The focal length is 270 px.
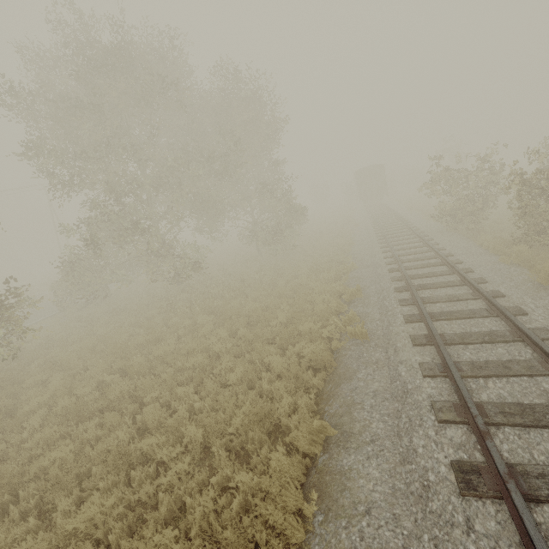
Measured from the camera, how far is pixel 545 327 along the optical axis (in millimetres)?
5504

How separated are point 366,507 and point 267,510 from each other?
4.33 ft

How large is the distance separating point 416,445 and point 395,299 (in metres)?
5.02

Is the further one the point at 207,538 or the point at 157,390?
the point at 157,390

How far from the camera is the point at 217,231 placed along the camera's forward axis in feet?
64.9

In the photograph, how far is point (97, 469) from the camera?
521cm

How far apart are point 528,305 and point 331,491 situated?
6284 mm

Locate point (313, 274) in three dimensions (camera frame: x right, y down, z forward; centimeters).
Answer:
(196, 2, 1375)

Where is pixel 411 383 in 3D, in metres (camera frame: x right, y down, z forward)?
(2.49, 1.99, 4.99)

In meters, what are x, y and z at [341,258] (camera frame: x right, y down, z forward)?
(3.76, -0.89, 15.34)

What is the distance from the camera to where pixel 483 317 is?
20.9ft

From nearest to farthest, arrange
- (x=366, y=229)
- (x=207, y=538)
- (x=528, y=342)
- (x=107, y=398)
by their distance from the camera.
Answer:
(x=207, y=538) → (x=528, y=342) → (x=107, y=398) → (x=366, y=229)

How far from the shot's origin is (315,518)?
3592mm

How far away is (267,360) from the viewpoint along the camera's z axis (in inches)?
291

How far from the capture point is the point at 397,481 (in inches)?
142

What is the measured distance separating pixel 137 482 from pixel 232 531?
2.22 m

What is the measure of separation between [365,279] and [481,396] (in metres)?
6.93

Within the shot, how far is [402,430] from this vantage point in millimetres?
4250

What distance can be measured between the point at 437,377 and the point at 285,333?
419 cm

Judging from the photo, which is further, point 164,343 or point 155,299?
point 155,299

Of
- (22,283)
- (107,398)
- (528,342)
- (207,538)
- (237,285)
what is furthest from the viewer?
(22,283)

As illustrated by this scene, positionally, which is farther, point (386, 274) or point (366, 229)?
point (366, 229)
